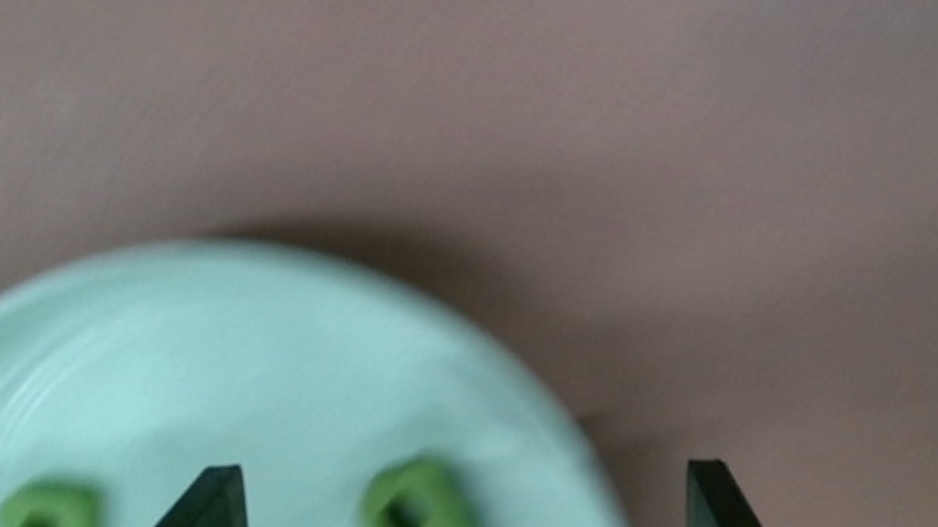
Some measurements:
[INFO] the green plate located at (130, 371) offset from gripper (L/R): left: 9 centimeters
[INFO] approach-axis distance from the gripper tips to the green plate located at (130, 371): 3 centimeters
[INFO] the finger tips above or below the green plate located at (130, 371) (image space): below
